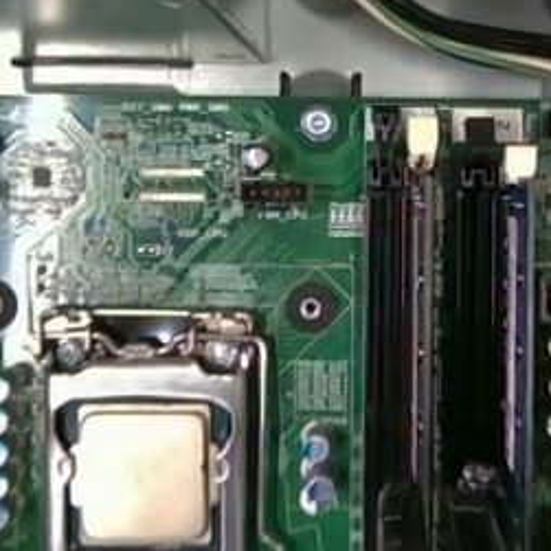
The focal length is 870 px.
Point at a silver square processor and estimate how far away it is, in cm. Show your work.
Position in the image: (143, 484)
Edges: (142, 405), (142, 547)
Apparent size = 547 - 405 = 142 px
True size ≈ 3.4 cm
Distance from the camera = focal length × true size / apparent size = 870 × 3.4 / 142 = 20.8 cm
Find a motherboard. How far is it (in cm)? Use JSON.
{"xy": [45, 363], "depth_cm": 20.1}
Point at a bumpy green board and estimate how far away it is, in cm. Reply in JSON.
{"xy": [117, 209], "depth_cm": 20.5}
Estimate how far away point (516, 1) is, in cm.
21.6
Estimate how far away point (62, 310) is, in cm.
20.2
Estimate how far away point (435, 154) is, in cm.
20.1
